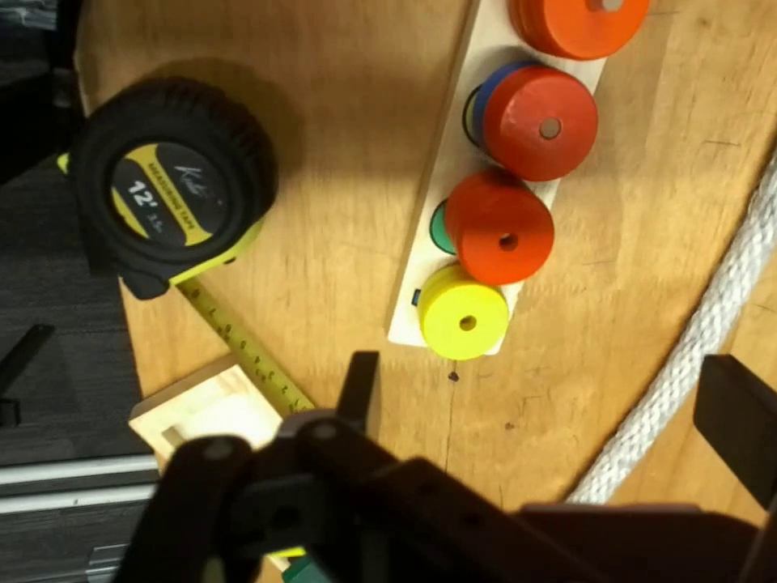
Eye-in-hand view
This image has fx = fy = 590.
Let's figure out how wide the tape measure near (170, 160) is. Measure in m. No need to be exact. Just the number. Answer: 0.07
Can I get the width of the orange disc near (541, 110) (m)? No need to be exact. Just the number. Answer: 0.04
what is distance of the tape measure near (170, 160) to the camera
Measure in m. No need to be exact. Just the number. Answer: 0.19
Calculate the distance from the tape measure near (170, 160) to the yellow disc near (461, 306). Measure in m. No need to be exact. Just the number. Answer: 0.12
